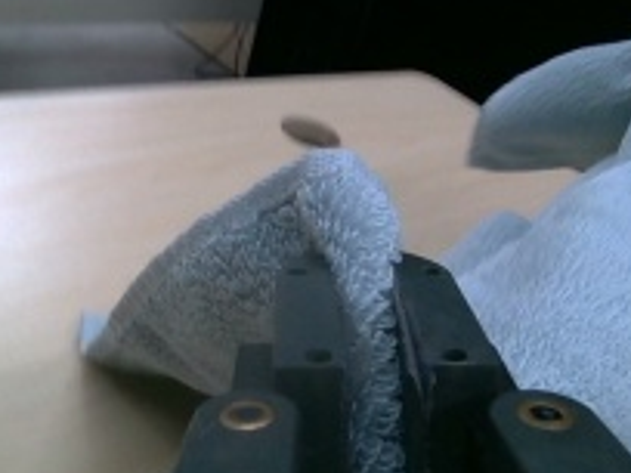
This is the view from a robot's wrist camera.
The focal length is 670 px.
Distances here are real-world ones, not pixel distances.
straight-line distance pixel 146,236 to pixel 360,109: 282 millimetres
estimated 3D distance, pixel 416,78 to pixel 162,143: 337 millimetres
depth to pixel 360,109: 576 millimetres
distance from pixel 60,214 to pixel 106,292: 60 millimetres
closer to viewer pixel 416,78 vs pixel 60,214: pixel 60,214
pixel 146,236 z distance from camera: 348 millimetres
more distant of pixel 162,143 / pixel 106,292: pixel 162,143
